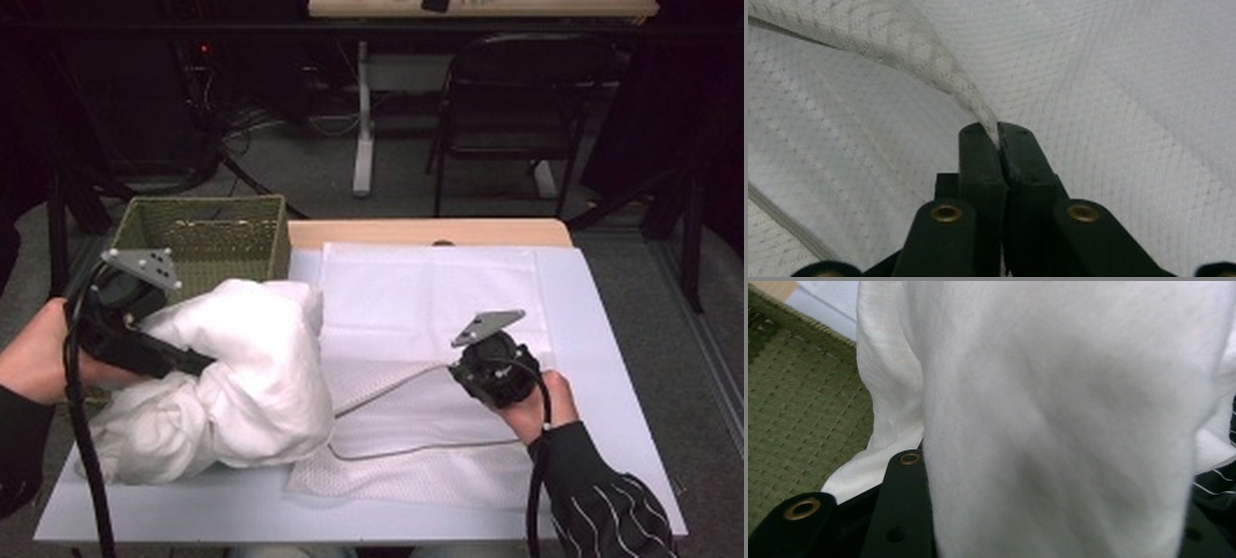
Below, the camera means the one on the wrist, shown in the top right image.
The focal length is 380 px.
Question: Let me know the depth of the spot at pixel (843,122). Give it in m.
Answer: Roughly 0.198 meters

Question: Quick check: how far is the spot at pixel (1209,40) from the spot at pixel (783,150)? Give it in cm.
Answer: Roughly 28.7 centimeters

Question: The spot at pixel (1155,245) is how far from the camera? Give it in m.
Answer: Roughly 0.217 meters

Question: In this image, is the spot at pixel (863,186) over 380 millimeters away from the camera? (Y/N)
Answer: N

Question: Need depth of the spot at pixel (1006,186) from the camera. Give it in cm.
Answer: Roughly 8.5 centimeters

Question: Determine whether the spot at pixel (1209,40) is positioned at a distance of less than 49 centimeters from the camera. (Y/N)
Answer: Y

